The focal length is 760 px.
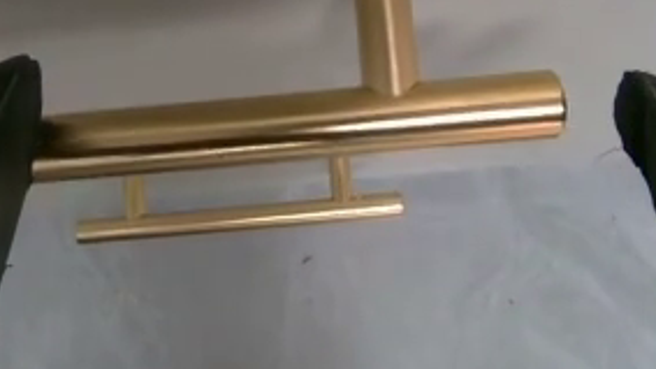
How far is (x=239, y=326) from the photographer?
21.65 inches

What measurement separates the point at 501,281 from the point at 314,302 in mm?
135

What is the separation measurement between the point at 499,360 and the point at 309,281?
5.73 inches

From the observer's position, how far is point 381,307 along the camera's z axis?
55.3cm

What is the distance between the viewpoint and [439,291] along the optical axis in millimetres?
555

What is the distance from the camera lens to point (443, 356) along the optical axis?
0.555 m

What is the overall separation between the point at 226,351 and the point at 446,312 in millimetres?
160

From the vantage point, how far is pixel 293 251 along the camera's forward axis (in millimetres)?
549

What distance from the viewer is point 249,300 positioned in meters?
0.549

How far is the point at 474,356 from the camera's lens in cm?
55.6

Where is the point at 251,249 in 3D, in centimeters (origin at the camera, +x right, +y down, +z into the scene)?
(-5.6, 4.6, 54.8)

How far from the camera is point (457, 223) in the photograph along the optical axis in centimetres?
55.3

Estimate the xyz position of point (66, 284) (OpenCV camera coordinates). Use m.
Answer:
(-0.191, 0.072, 0.545)

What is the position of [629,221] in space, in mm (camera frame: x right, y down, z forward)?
(215, 25, 558)

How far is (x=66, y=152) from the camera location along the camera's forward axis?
138mm
